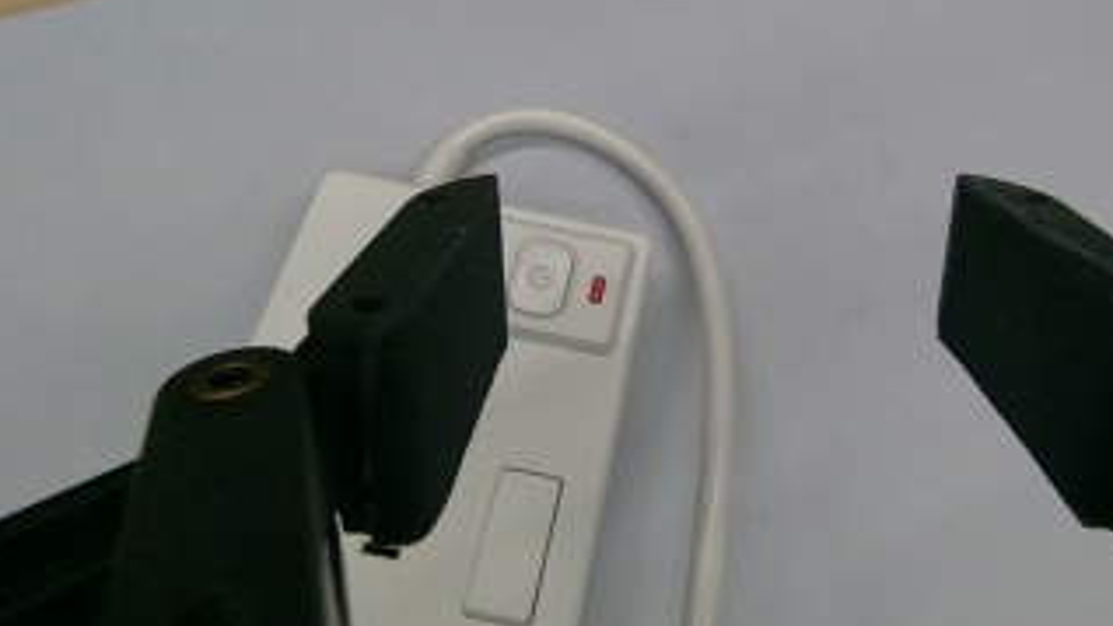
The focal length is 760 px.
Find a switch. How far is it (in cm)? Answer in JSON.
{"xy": [523, 508], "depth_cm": 16.0}
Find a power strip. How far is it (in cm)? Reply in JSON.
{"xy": [488, 585], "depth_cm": 15.3}
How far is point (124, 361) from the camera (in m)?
0.189
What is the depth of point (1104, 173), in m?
0.238
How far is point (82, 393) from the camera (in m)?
0.185
